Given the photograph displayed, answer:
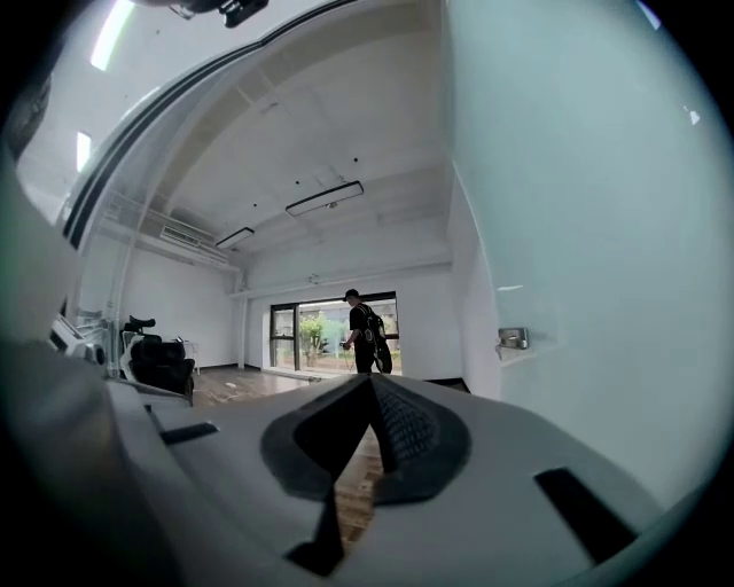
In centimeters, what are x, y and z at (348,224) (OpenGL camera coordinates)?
(-44.3, 143.7, -354.6)

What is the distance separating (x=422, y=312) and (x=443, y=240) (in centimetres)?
139.1

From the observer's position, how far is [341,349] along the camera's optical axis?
12.365 ft

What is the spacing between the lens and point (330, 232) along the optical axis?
12.100 feet

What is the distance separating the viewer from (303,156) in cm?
199.3

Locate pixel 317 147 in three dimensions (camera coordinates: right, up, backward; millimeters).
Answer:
(-695, 1937, -1882)

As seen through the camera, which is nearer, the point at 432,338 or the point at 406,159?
the point at 406,159

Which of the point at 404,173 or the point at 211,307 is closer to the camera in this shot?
the point at 404,173

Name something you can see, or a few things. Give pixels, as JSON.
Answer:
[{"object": "handle", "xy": [512, 338]}, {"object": "door", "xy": [596, 229]}]

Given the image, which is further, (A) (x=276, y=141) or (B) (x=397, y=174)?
(B) (x=397, y=174)

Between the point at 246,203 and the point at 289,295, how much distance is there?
235.9 cm

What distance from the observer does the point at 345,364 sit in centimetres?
368.2

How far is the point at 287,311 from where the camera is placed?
4.371 m

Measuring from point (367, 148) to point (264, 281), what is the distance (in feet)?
13.196

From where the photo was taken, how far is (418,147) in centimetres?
189.1

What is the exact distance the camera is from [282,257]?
4.188 m

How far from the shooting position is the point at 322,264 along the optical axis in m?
3.759

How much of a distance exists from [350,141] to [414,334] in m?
3.205
